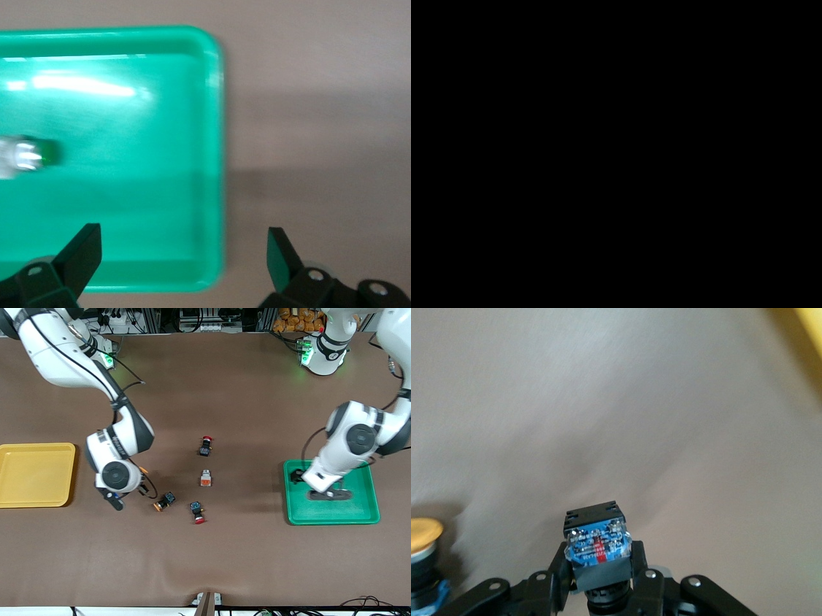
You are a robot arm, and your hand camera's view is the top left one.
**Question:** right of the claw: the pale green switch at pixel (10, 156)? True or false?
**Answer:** false

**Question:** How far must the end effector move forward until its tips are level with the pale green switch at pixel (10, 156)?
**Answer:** Something like 9.3 cm.

